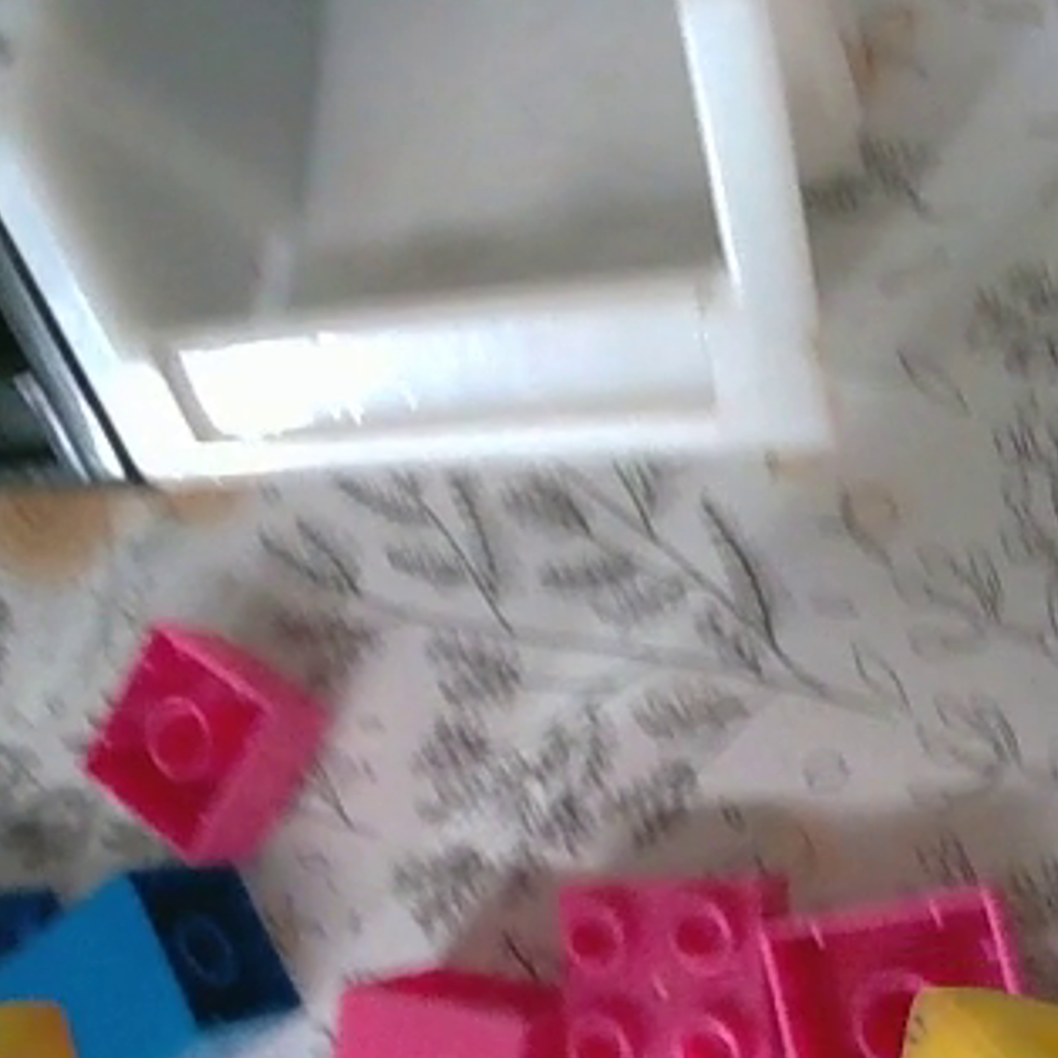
> Turning the photo upside down by flipping it top to bottom, on which side would the pink brick @ (207, 746) appear, left or right?
Left.
> Rotate this image 180 degrees: would the pink brick @ (207, 746) then appear lower than the small blue plastic brick @ (163, 968)?
Yes.
> Suppose the photo is turned upside down. Does the small blue plastic brick @ (163, 968) end up nearer the top than the pink brick @ (207, 746)?
Yes.
